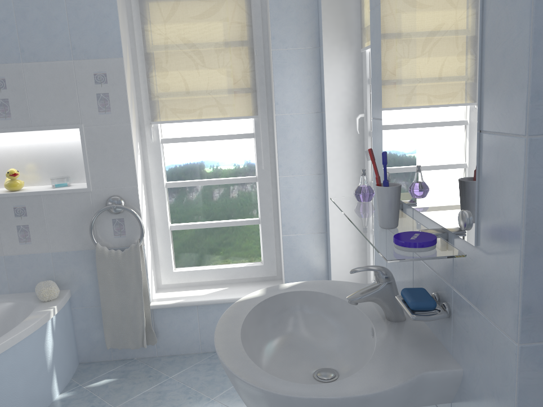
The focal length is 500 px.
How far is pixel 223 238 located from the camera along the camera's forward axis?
2.99 metres

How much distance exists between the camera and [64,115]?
260cm

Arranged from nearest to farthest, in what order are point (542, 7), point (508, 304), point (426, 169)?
point (542, 7) → point (508, 304) → point (426, 169)

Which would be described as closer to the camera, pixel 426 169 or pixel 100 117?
pixel 426 169

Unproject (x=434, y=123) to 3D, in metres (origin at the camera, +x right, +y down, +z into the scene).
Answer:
(0.35, -0.17, 1.07)

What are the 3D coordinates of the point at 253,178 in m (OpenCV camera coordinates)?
(-0.11, -0.14, 2.92)

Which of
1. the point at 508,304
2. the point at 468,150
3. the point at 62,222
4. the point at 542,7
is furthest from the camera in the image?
the point at 62,222

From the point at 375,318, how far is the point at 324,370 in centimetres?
19

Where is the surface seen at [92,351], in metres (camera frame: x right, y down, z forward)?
(-1.02, 0.85, 2.86)

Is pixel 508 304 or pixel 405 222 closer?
pixel 508 304

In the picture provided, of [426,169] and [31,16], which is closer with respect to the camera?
[426,169]

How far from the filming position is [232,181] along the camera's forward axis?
291 centimetres

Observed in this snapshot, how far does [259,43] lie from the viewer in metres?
2.76

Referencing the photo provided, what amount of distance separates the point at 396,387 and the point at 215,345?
0.43 meters

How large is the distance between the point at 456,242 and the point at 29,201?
92.8 inches

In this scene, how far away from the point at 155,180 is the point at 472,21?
7.42ft

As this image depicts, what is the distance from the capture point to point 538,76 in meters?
0.71

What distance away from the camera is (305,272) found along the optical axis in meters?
2.84

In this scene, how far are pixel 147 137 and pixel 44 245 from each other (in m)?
0.81

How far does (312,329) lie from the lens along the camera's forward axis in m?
1.47

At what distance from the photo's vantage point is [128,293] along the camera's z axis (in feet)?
8.95

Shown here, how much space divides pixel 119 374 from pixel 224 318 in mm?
1675

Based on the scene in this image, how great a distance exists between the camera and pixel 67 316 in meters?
2.72
